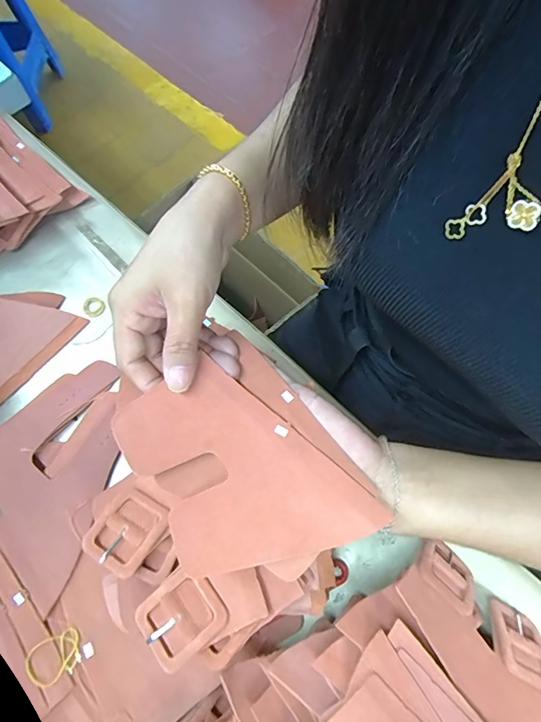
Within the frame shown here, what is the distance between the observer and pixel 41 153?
0.493 m

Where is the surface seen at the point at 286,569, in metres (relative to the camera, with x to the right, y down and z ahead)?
(0.009, 0.119, 0.238)

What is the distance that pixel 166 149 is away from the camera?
4.833 ft

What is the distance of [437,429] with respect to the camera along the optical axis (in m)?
0.385

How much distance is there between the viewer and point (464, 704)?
0.839 ft

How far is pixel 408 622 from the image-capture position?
10.88 inches

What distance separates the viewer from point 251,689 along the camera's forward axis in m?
0.281

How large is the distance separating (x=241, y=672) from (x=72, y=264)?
407 millimetres

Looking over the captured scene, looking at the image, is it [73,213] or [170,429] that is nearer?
[170,429]

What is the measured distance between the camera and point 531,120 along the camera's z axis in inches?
6.17

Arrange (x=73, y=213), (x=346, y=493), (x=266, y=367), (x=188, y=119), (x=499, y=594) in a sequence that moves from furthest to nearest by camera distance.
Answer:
(x=188, y=119) > (x=73, y=213) > (x=499, y=594) > (x=266, y=367) > (x=346, y=493)

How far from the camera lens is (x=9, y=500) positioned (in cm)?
35.2

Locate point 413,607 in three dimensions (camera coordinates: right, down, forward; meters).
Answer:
(0.098, 0.168, 0.285)

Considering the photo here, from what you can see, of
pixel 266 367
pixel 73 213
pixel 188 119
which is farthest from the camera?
pixel 188 119

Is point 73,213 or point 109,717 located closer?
point 109,717

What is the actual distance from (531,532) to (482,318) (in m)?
0.141

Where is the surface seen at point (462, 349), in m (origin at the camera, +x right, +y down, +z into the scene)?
(0.103, -0.006, 0.223)

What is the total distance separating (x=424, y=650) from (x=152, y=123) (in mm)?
1674

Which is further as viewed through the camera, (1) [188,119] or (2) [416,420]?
(1) [188,119]

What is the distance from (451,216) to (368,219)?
0.141 feet

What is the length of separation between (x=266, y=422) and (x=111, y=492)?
151 millimetres

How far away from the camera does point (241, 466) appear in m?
0.257

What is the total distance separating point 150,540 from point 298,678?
133 millimetres
